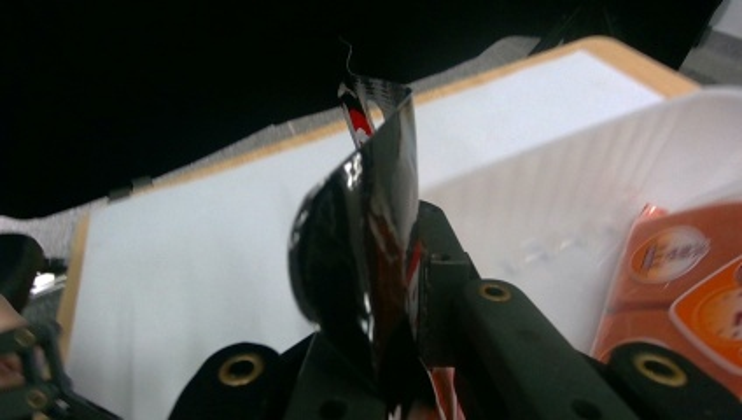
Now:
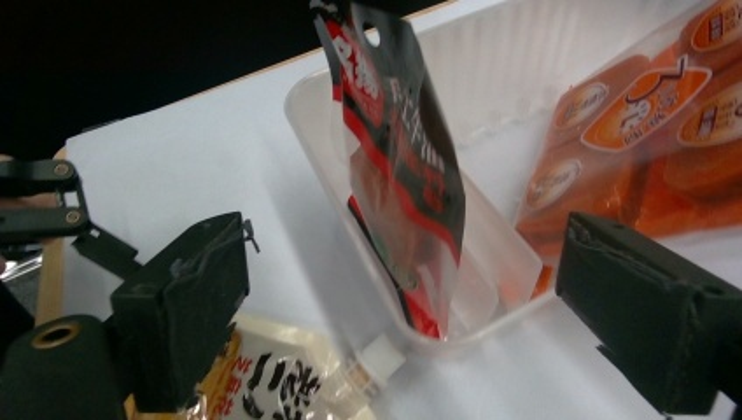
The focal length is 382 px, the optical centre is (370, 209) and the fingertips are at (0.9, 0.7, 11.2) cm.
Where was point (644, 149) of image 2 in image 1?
out of view
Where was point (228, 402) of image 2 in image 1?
out of view
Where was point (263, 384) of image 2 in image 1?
out of view
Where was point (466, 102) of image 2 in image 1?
[522, 228]
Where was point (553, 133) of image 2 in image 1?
[628, 280]
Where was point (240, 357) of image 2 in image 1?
out of view
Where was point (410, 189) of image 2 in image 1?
out of view
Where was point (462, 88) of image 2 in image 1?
[519, 217]
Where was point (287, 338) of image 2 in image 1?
out of view
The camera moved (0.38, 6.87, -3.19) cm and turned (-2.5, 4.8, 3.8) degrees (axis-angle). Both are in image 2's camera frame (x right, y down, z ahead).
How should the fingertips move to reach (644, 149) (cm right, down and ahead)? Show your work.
Match in image 1: out of view, so can't triangulate
Depth by eye ≈ 16.2 cm
Right of the camera ≈ 11.8 cm
Down from the camera ≈ -2.6 cm
Offset = (right, down, depth) − fingertips = (11.8, -2.6, 16.2) − (0.9, 0.7, 11.2) = (10.9, -3.3, 5.0) cm
Between the fingers? no
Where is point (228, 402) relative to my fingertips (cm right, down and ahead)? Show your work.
Match in image 1: out of view, so can't triangulate
Depth by eye ≈ 17.8 cm
Right of the camera = (x − centre x) × depth ÷ focal length = (228 − 370) × 17.8 ÷ 382 = -6.6 cm
Down from the camera = (y − centre y) × depth ÷ focal length = (402 − 209) × 17.8 ÷ 382 = 9.0 cm
Offset = (right, down, depth) − fingertips = (-6.6, 9.0, 17.8) − (0.9, 0.7, 11.2) = (-7.5, 8.3, 6.6) cm
Between the fingers? no
